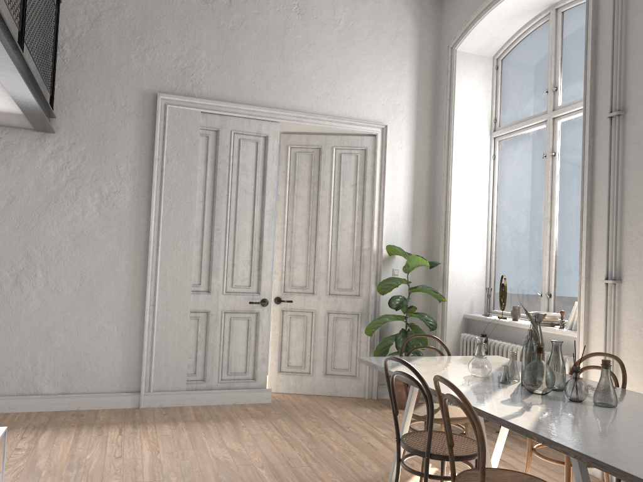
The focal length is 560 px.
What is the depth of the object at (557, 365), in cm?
291.1
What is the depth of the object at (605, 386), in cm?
259.9
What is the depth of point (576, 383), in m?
2.62
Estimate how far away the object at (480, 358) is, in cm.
320.6
